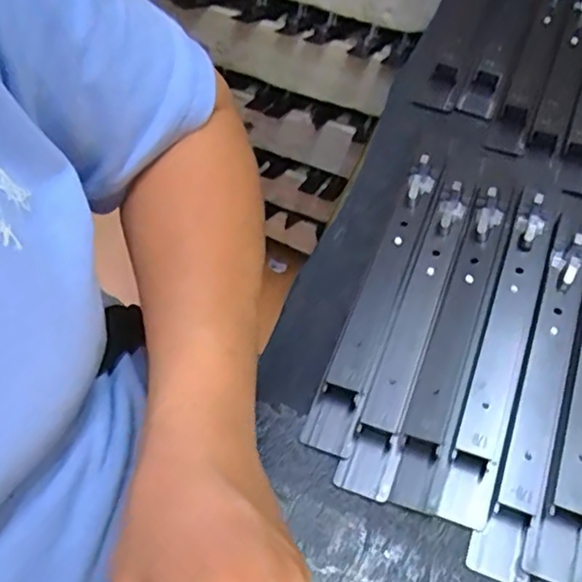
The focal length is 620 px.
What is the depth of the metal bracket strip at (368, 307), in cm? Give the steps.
Edges: (427, 156), (322, 449)
Physical size ≈ 16.2 cm
Size in pixels = √((427 - 322)² + (449 - 156)²) = 311 px
Distance from the camera = focal length · physical size / size in pixels = 620 · 16.2 / 311 = 32.3 cm
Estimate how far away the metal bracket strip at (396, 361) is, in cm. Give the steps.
Edges: (462, 184), (359, 494)
Physical size ≈ 16.1 cm
Size in pixels = √((462 - 359)² + (494 - 184)²) = 327 px
Distance from the camera = focal length · physical size / size in pixels = 620 · 16.1 / 327 = 30.5 cm
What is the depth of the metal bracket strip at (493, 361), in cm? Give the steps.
Edges: (542, 194), (455, 523)
Physical size ≈ 16.6 cm
Size in pixels = √((542 - 455)² + (523 - 194)²) = 340 px
Distance from the camera = focal length · physical size / size in pixels = 620 · 16.6 / 340 = 30.3 cm
